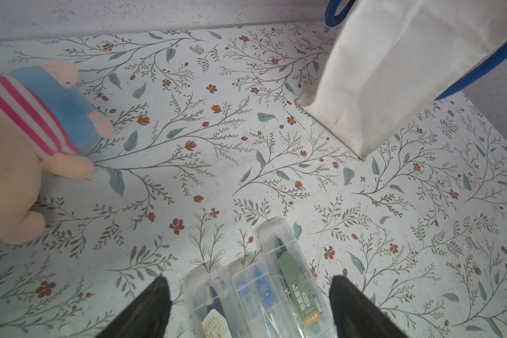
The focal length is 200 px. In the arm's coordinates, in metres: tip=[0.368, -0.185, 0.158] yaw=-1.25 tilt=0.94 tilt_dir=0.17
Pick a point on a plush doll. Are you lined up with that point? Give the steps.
Plush doll: at (40, 123)
Going straight down, the gripper lands at: (230, 282)
Error right in the picture ~ -0.187 m
Error up in the picture ~ 0.125 m
Picture right, in the arm's axes = (cos(yaw), sin(yaw)) = (cos(-1.25), sin(-1.25)) = (0.315, -0.949)
Picture up, in the arm's axes = (-sin(yaw), cos(yaw)) = (0.949, 0.315)
Move = error right * picture right + error up * picture up = -0.187 * (0.315, -0.949) + 0.125 * (0.949, 0.315) = (0.060, 0.217) m
New position = tip + move = (0.368, -0.185) + (0.060, 0.217) = (0.428, 0.032) m
Length of the move = sqrt(0.060**2 + 0.217**2) = 0.225 m
Lined up (within 0.02 m)? 0.225 >= 0.02, so no
